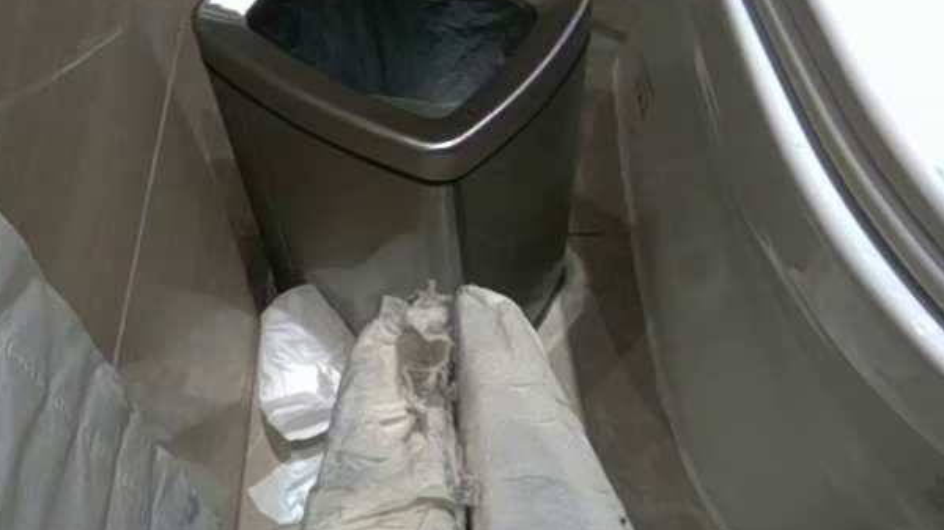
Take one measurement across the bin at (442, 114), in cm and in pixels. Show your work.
Actual span ≈ 24.2 cm
Opposite edges: (215, 93), (578, 128)
Span in the image = √((578 − 215)² + (128 − 93)²) = 365 px
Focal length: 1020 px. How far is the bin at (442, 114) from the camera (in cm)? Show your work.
Depth = focal length × actual span ÷ span in the image = 1020 × 24.2 ÷ 365 = 67.6 cm
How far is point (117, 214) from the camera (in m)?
0.58
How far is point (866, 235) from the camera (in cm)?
37.4
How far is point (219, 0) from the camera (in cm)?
65.9
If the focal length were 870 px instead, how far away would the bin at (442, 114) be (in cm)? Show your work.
Depth = focal length × actual span ÷ span in the image = 870 × 24.2 ÷ 365 = 57.7 cm
